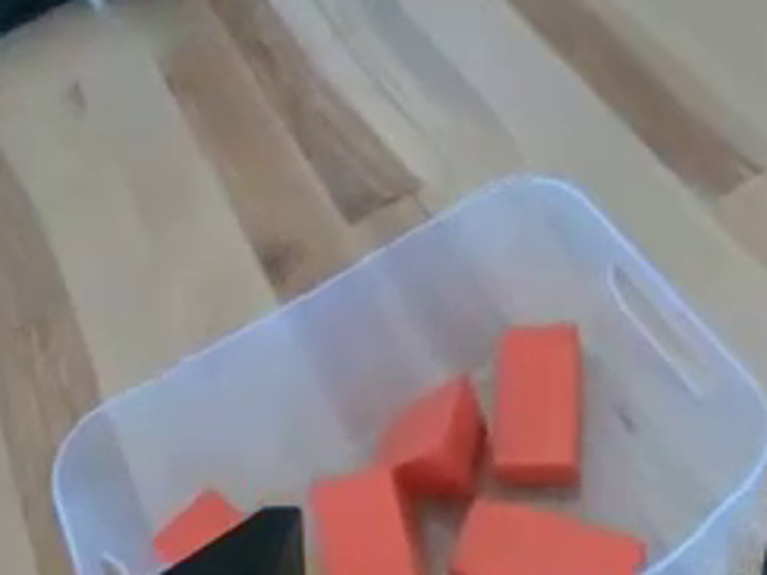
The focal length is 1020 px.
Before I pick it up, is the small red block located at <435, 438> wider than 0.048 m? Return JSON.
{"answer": false}
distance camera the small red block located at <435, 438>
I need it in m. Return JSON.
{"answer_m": 0.352}
